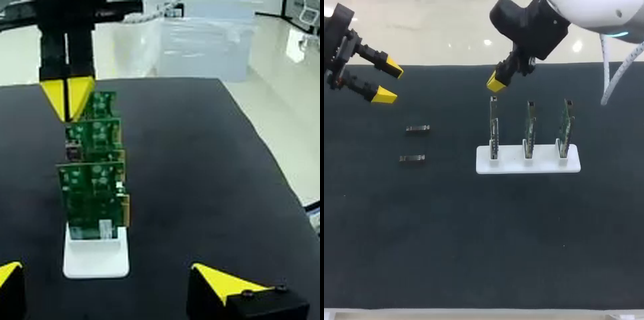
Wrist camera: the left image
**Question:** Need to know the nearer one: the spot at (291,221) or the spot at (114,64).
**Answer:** Should be the spot at (291,221).

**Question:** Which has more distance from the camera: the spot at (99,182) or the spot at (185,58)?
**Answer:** Farther: the spot at (185,58)

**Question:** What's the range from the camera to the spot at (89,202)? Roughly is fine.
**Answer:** It's about 31 cm away.

